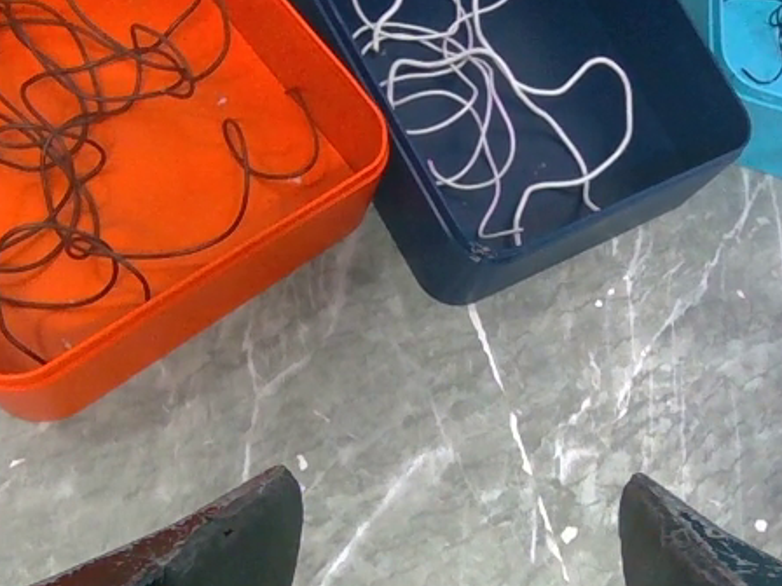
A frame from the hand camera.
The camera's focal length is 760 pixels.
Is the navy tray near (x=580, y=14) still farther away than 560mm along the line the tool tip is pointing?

no

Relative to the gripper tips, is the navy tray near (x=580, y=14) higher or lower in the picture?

higher

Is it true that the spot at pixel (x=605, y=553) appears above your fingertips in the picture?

no

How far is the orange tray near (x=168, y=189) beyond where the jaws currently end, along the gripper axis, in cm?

about 19.7cm

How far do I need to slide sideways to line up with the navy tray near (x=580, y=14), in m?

right by 0.056m

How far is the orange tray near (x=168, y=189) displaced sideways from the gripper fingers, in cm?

left by 13.7cm

